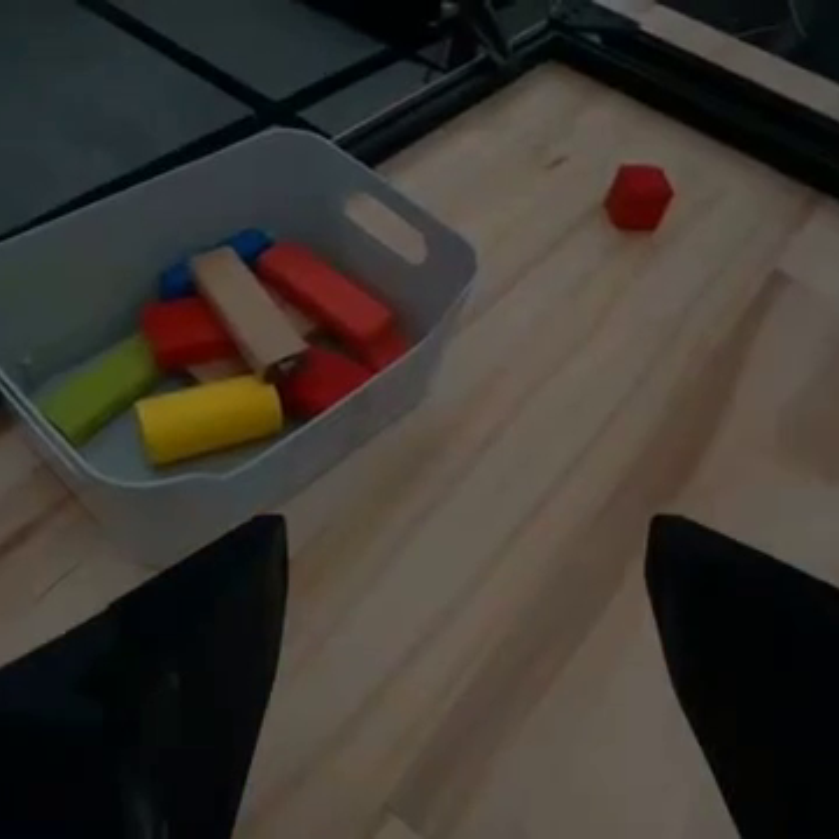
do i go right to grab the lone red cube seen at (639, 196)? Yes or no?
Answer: yes
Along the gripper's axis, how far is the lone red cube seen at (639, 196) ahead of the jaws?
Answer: Around 40.9 centimeters forward.
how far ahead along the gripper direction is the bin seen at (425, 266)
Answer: Still 27.3 centimeters.
